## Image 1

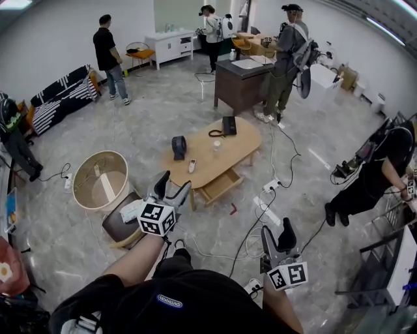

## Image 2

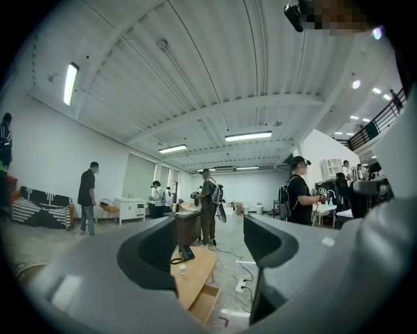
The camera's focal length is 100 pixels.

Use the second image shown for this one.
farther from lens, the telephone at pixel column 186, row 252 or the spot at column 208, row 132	The spot at column 208, row 132.
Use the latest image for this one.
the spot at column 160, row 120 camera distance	2.18 metres.
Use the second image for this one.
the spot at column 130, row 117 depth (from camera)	1.91 metres.
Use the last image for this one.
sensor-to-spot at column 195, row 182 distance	5.37 metres.
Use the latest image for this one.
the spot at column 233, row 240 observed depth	2.04 metres.
